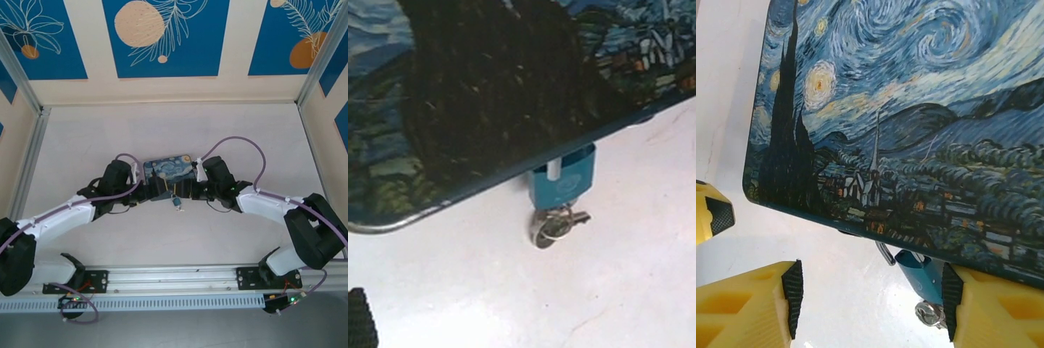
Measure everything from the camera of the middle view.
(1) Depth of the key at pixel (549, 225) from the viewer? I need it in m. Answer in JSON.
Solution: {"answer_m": 0.222}
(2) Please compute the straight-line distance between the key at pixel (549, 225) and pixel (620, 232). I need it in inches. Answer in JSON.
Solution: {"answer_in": 1.7}
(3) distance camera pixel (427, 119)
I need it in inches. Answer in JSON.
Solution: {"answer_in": 4.4}
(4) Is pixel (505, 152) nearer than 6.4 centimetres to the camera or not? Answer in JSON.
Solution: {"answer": false}
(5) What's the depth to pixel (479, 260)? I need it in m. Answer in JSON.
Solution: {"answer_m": 0.208}
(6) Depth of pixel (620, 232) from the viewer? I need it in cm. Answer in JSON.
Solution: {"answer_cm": 25.0}
